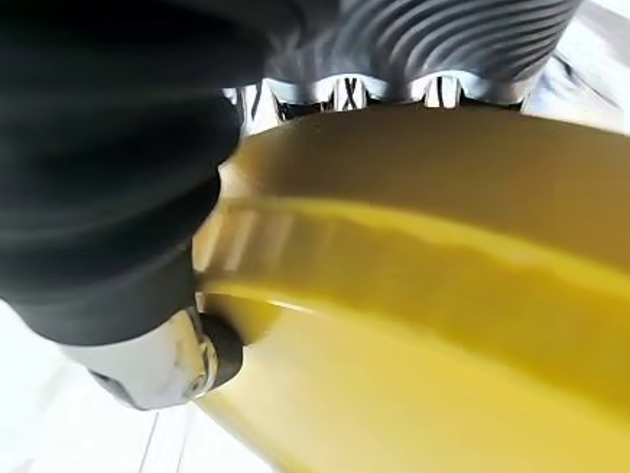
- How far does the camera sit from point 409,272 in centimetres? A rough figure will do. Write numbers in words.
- Seven centimetres.
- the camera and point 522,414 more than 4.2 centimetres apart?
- Yes.
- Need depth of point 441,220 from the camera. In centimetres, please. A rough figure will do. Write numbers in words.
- Seven centimetres.
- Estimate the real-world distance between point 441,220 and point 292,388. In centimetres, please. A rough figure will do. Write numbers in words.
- Seven centimetres.
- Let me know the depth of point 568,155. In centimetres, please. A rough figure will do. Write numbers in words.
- Seven centimetres.
